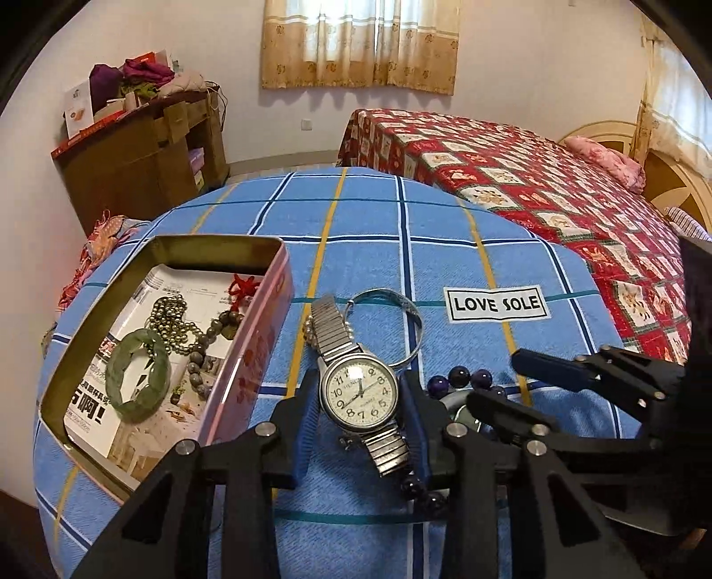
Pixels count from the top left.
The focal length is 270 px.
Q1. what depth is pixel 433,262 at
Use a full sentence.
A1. The z-distance from the camera to pixel 433,262 is 239 mm.

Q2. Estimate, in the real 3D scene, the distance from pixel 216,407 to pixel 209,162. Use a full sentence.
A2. The estimated distance from pixel 209,162 to pixel 216,407 is 1927 mm.

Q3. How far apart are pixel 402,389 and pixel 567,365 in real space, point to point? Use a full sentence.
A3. The vector from pixel 402,389 to pixel 567,365 has a length of 103 mm.

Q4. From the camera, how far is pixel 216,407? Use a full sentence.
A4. The camera depth at pixel 216,407 is 109 mm.

